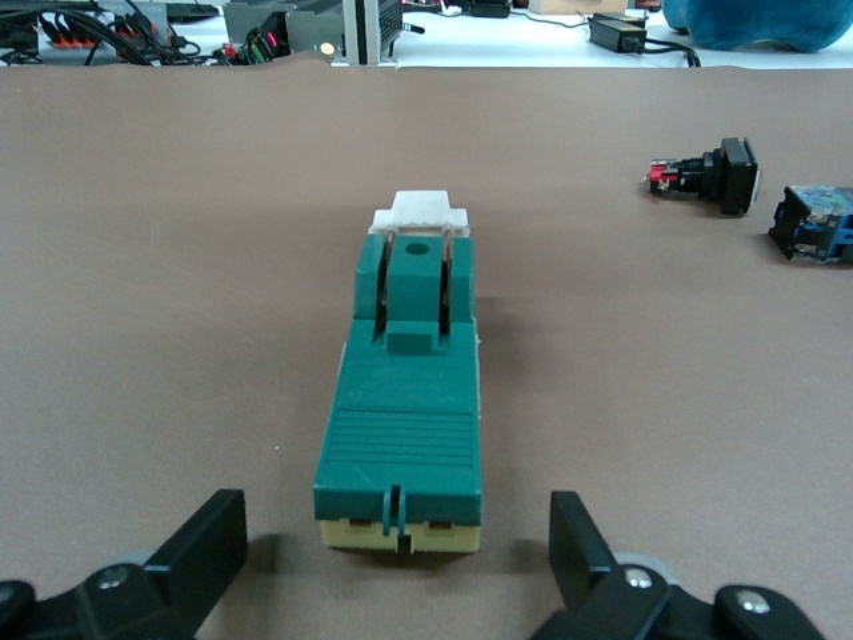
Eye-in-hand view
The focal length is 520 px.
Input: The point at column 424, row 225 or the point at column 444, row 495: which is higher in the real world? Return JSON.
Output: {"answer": "point at column 424, row 225"}
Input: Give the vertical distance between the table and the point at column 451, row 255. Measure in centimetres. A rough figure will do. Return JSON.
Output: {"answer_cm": 5}
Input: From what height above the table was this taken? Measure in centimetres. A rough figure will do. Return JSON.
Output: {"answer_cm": 14}
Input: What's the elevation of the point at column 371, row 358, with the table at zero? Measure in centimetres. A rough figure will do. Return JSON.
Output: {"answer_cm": 3}
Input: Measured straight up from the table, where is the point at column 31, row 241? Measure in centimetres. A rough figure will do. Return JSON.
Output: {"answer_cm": 0}
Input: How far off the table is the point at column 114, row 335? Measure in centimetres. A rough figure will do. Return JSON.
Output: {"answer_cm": 0}
